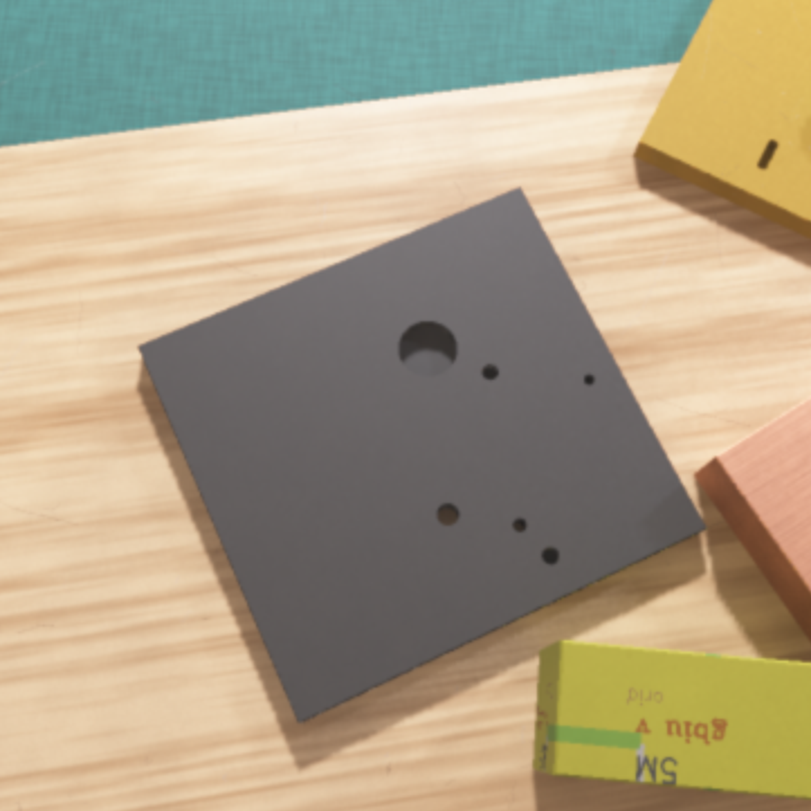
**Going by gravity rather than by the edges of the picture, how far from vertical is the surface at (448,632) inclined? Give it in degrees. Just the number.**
90

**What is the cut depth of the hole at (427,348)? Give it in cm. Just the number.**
0.6

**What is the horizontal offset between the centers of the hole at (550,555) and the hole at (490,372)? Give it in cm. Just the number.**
7.2

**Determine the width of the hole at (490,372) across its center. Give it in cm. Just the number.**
0.6

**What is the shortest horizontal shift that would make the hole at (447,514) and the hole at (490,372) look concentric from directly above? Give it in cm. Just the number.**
5.7

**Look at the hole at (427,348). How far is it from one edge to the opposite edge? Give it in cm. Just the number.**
2.2

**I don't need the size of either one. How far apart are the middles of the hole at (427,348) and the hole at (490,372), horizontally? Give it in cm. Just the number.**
2.5

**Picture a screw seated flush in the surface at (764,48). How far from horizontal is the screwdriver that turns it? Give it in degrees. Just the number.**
90

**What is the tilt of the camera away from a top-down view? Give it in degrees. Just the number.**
18

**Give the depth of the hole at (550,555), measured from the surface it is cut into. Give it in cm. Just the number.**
0.5

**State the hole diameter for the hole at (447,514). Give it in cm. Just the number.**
0.8

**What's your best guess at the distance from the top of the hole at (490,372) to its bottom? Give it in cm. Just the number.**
0.4

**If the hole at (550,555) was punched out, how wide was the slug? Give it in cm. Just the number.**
0.6

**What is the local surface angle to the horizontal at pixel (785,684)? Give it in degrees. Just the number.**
0

